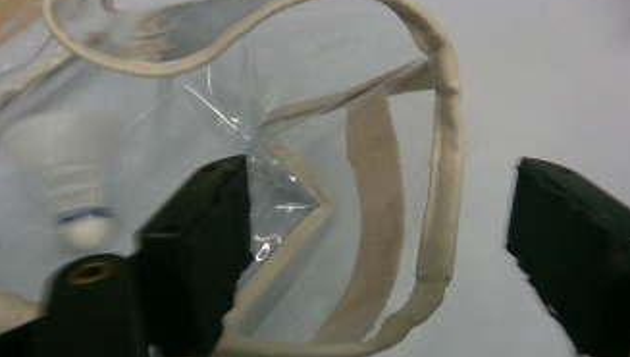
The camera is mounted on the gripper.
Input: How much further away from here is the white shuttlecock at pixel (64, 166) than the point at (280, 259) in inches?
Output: I'd say 1.8 in.
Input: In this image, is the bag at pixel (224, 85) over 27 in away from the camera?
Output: no
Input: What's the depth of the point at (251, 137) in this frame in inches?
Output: It's 11.6 in away.
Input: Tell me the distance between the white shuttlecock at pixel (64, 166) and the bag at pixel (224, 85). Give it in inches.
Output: That's roughly 4.8 in.
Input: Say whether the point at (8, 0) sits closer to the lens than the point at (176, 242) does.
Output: no
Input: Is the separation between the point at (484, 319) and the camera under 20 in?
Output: yes
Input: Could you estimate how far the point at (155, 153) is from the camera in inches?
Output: 11.5 in from the camera.
